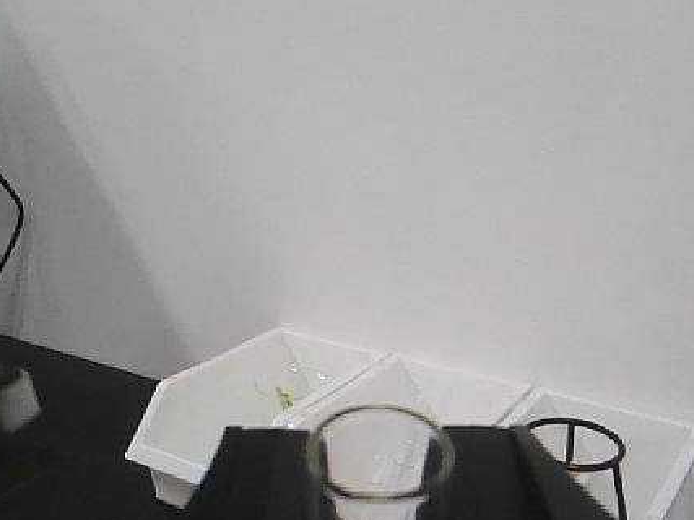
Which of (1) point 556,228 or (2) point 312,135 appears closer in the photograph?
(1) point 556,228

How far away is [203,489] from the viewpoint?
102mm

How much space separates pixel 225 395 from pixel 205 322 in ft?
0.583

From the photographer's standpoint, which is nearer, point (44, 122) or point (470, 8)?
point (470, 8)

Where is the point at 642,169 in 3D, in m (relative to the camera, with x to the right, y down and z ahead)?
(0.255, -0.078, 0.688)

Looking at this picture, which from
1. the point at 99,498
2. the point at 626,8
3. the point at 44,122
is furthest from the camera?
the point at 44,122

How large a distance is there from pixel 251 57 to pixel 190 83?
0.097 m

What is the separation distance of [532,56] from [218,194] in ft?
1.359

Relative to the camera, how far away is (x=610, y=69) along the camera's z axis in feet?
2.250

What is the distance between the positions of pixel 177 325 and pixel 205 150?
243 mm

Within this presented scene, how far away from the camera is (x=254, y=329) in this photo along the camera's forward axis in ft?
3.224

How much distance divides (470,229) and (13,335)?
2.629 ft

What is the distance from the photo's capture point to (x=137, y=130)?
1.013 m

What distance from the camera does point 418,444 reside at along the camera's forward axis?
11.6 cm

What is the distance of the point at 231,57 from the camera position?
2.974ft

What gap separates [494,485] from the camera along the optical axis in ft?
0.340

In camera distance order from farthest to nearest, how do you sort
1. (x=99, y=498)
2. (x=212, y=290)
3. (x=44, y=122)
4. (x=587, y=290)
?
(x=44, y=122), (x=212, y=290), (x=99, y=498), (x=587, y=290)

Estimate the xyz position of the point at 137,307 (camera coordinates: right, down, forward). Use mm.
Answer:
(-281, 65, 1089)

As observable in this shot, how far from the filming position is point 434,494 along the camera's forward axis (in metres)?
0.101

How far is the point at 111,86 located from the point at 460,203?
1.623ft

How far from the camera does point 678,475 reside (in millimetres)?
626

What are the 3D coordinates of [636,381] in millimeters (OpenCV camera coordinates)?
(266, 112, 731)

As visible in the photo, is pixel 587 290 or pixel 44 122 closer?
pixel 587 290
